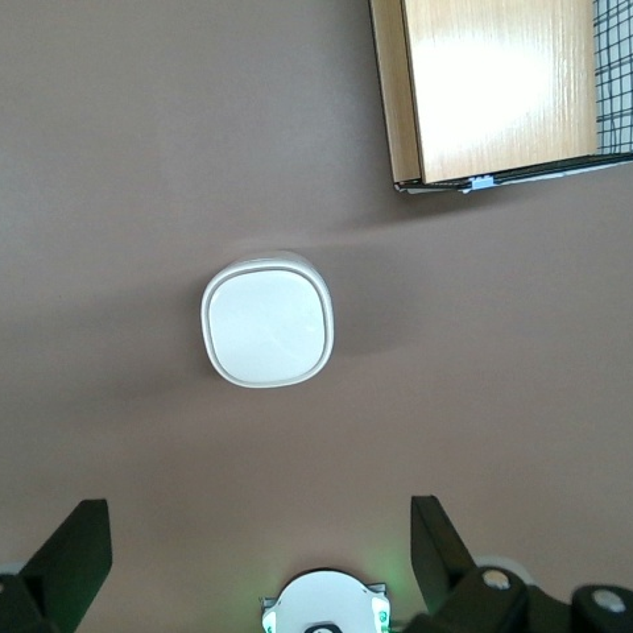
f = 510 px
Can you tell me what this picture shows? A white, rounded-square object sits on a plain brownish-grey surface, with black gripper fingers and a white device with greenish lights at the bottom edge and a light wood-grain piece beside black wire mesh at the top right.
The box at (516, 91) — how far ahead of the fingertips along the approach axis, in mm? 316 mm.
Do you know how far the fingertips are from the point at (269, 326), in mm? 362 mm.
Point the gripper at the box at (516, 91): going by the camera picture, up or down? Up.
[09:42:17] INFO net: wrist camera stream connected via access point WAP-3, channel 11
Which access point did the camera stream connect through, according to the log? WAP-3
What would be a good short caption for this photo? White rounded object before a robot gripper
